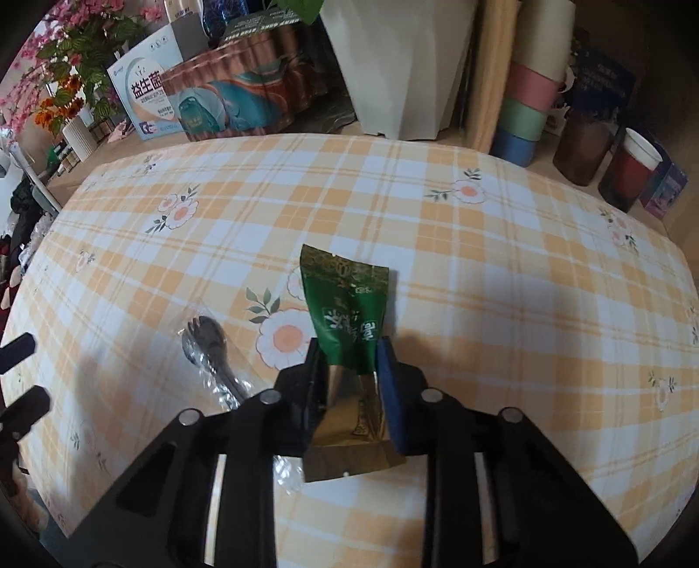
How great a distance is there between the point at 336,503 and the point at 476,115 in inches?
12.93

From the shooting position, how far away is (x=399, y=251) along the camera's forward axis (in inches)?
6.89

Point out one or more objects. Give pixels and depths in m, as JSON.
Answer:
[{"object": "checked tablecloth", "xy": [481, 245], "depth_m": 0.173}]

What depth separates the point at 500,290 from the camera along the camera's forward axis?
15.4 centimetres

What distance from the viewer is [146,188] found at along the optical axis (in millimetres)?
259

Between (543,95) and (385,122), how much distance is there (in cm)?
18.7

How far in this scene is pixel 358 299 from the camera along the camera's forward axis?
13.0 centimetres

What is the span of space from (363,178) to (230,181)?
130 millimetres

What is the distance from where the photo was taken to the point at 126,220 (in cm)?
23.1

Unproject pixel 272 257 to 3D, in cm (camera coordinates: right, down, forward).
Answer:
(-5.3, -1.6, 18.0)

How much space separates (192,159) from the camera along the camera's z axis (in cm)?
27.4

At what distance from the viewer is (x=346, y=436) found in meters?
0.10

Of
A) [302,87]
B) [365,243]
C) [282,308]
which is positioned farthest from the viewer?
[302,87]

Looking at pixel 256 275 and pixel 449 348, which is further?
pixel 256 275

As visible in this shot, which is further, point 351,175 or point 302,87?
point 302,87

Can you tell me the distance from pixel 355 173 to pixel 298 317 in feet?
0.45

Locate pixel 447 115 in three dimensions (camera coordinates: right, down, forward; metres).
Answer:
(0.117, -0.199, 0.265)

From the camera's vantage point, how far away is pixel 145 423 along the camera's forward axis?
12.1 cm
